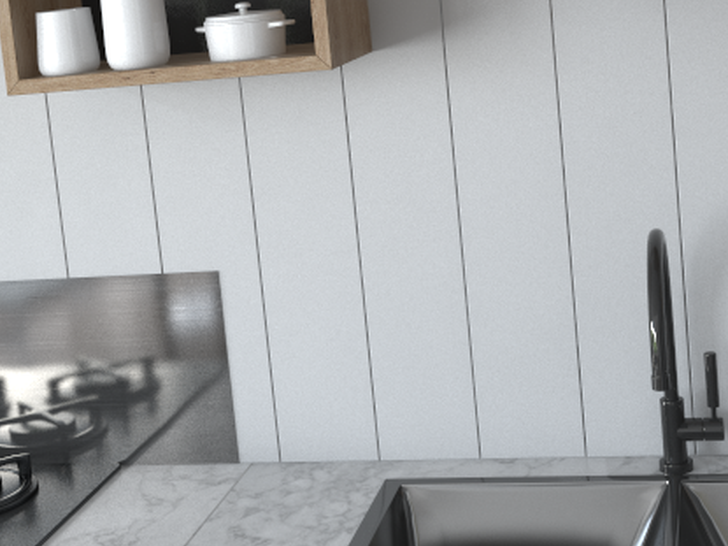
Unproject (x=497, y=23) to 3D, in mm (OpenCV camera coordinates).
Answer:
(185, -346, 2138)

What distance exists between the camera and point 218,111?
2.25 metres

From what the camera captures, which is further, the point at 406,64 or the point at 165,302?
the point at 165,302

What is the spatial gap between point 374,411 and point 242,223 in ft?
1.11

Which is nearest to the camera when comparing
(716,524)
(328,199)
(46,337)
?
(716,524)

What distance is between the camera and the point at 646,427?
7.30ft

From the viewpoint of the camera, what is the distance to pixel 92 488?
7.57 ft

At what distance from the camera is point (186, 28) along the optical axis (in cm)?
223

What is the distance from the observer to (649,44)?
82.7 inches

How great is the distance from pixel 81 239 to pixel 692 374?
3.02 feet

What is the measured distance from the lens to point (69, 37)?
6.66ft

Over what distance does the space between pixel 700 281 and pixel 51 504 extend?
38.4 inches

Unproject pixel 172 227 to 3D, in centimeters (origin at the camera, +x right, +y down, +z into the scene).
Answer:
(-29, -7, 231)

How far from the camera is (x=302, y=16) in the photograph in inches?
86.3

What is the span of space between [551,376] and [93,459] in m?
0.73

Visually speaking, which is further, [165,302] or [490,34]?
[165,302]

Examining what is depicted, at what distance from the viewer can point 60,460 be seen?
2.44 metres

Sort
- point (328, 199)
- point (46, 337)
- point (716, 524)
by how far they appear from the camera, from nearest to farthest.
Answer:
point (716, 524) → point (328, 199) → point (46, 337)

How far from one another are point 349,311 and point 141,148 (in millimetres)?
394

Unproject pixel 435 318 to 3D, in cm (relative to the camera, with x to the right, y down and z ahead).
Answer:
(10, 6, 225)

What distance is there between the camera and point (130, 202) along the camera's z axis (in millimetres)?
2315

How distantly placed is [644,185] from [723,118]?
0.14m

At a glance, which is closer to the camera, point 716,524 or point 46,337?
point 716,524
